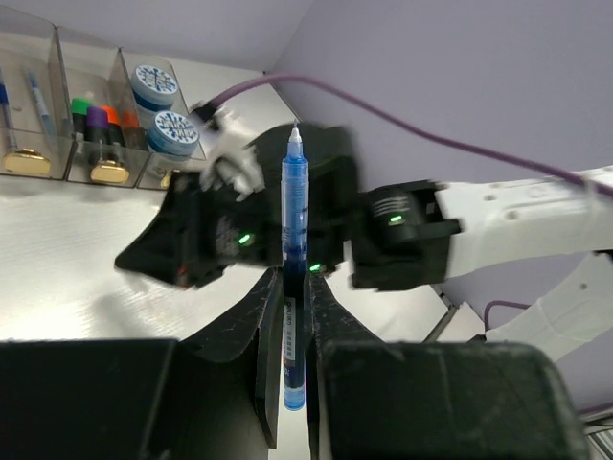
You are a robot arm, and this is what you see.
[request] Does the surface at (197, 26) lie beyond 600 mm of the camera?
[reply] yes
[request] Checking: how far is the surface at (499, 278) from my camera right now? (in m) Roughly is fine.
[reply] Looks like 0.77 m.
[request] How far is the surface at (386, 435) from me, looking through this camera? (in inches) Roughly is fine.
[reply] That's 1 in.
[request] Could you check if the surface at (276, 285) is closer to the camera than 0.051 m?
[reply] no
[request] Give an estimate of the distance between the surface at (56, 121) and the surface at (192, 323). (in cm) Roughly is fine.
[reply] 30 cm or so.
